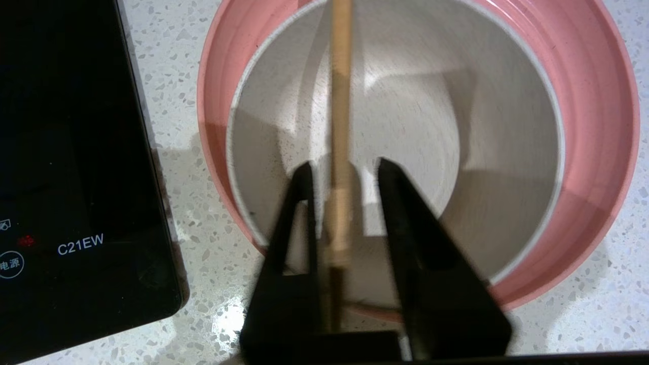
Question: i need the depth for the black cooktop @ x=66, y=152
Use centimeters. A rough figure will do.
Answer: Approximately 16 centimeters.

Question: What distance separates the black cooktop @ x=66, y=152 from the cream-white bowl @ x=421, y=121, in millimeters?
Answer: Approximately 175 millimeters.

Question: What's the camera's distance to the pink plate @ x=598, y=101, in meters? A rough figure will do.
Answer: Approximately 0.15 meters.

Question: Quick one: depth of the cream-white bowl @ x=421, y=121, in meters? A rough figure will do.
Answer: Approximately 0.16 meters.

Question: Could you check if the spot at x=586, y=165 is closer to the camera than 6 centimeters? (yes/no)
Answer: No.

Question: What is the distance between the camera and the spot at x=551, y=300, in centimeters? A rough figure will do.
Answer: Approximately 15 centimeters.

